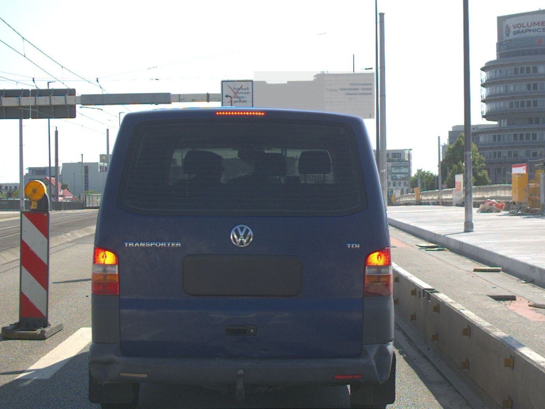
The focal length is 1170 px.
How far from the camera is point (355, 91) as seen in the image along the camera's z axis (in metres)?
78.4

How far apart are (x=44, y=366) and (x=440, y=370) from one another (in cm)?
324

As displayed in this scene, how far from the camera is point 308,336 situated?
6673mm

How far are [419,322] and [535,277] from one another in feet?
28.8

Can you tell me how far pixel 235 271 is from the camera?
665 cm

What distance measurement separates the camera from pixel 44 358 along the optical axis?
33.1 ft

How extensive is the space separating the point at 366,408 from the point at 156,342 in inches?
53.0

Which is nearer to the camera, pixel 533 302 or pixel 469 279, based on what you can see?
pixel 533 302

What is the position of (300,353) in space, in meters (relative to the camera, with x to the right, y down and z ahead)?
(0.16, 0.84, 6.67)

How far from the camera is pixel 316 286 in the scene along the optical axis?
6733 mm

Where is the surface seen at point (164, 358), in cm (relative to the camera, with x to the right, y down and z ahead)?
(-62, 88, 672)

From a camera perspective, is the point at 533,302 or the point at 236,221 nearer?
the point at 236,221

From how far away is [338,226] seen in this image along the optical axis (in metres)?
6.67

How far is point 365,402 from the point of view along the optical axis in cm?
696

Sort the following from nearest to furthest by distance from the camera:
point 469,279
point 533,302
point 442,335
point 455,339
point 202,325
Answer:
point 202,325 < point 455,339 < point 442,335 < point 533,302 < point 469,279

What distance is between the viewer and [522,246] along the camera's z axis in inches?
923

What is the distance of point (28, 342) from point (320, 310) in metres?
5.06

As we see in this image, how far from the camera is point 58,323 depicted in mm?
11287

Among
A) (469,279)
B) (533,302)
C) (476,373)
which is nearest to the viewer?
(476,373)

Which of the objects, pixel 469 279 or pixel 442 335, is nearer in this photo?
pixel 442 335

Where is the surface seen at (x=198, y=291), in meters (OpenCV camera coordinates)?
(-0.43, 0.50, 6.73)

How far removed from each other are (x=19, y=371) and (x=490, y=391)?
12.4 ft

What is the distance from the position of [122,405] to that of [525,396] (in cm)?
241
